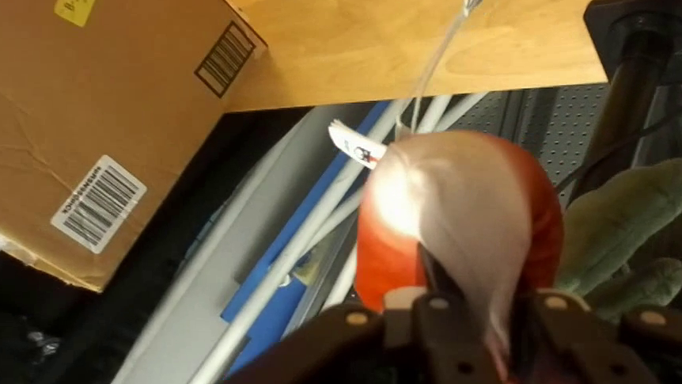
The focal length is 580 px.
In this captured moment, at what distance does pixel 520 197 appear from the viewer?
0.154 meters

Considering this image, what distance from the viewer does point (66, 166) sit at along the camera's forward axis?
1.642ft

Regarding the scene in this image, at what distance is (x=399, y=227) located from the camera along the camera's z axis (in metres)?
0.162

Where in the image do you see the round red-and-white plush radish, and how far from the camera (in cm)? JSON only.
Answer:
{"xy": [484, 204], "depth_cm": 15.3}

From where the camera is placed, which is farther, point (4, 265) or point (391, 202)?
point (4, 265)

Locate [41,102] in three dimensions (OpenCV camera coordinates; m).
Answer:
(-0.248, -0.074, 0.490)

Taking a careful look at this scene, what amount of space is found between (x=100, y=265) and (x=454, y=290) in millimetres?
444

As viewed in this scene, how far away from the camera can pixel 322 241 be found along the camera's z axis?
4.713ft

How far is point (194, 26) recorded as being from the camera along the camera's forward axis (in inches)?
23.03

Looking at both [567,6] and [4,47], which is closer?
[567,6]

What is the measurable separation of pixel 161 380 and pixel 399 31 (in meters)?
1.043

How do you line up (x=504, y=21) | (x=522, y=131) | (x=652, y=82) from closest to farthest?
(x=652, y=82) → (x=504, y=21) → (x=522, y=131)

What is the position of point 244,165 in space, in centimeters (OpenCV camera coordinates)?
(-17.3, -4.7, 104.5)

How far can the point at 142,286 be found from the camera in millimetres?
979

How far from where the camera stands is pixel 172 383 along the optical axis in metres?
1.305

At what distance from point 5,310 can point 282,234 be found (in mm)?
714

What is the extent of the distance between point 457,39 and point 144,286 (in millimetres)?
710

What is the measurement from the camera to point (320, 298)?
4.449 ft

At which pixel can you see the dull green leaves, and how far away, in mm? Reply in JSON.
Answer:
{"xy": [627, 220], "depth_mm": 188}
